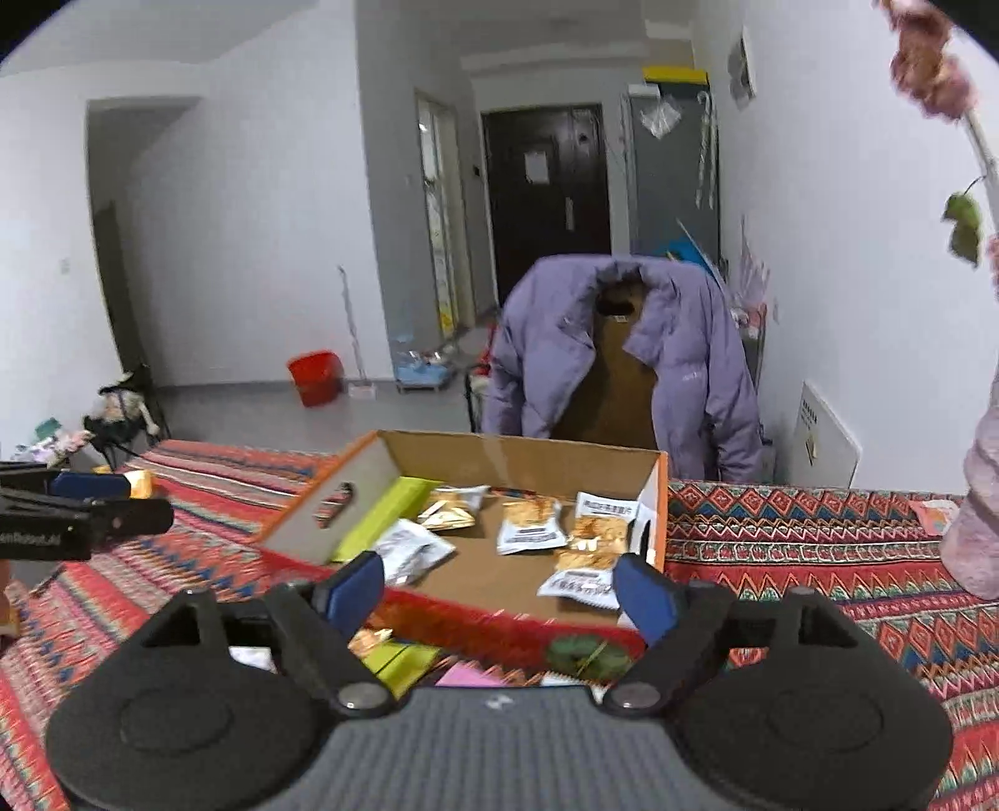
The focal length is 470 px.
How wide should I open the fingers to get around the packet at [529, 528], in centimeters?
It's about 5.6 centimeters across.
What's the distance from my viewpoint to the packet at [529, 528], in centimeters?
It's roughly 44.4 centimeters from the lens.
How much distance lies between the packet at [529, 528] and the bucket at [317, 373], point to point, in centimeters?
Roughly 268.5 centimeters in a straight line.
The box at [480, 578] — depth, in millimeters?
Close to 407 millimeters.
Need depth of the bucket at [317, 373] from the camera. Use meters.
Approximately 2.776 meters.
